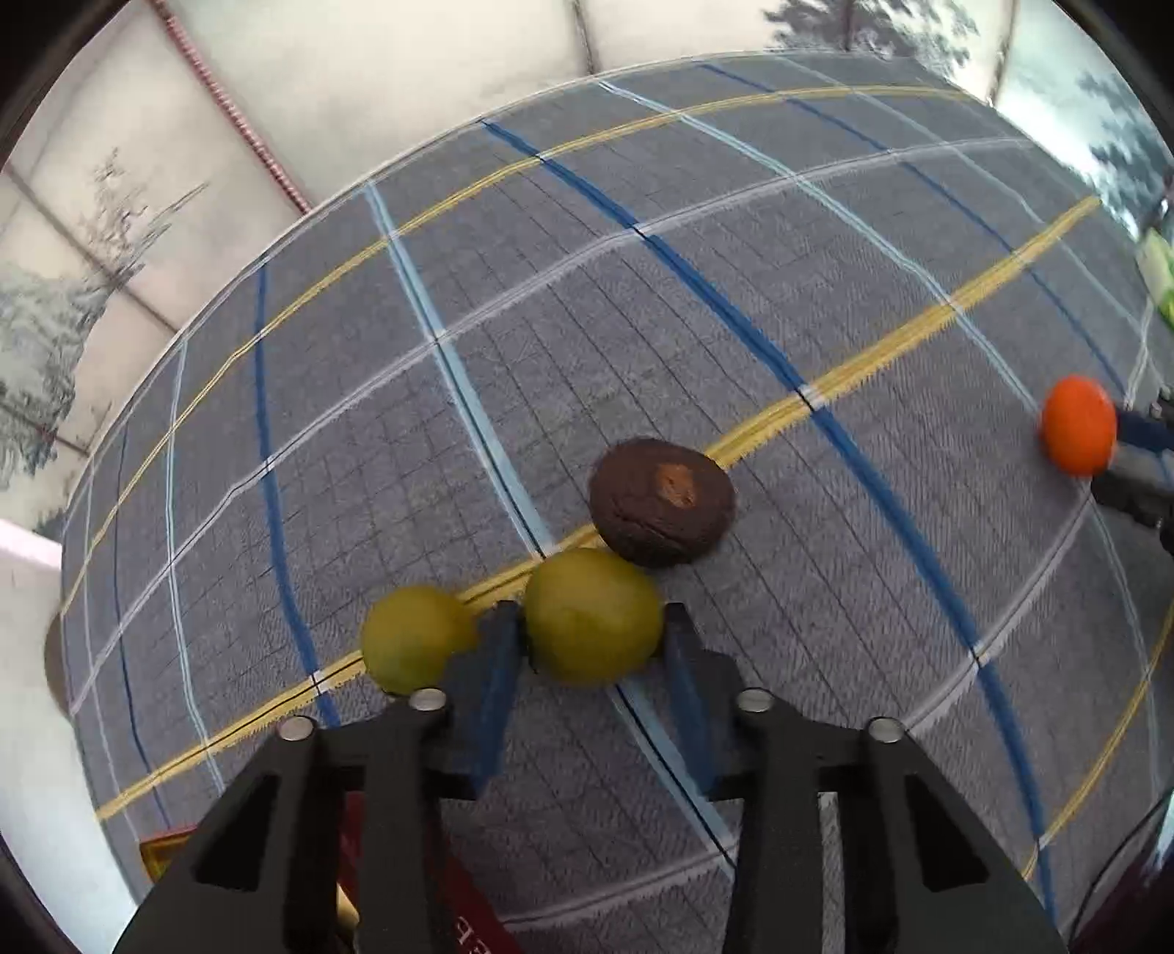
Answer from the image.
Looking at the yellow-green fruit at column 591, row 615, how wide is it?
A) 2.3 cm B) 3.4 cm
B)
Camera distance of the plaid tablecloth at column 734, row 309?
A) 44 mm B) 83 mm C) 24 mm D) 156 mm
D)
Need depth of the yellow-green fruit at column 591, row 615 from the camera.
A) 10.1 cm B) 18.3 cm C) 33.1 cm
A)
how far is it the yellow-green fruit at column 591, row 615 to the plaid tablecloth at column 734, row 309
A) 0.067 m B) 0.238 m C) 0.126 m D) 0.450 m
C)
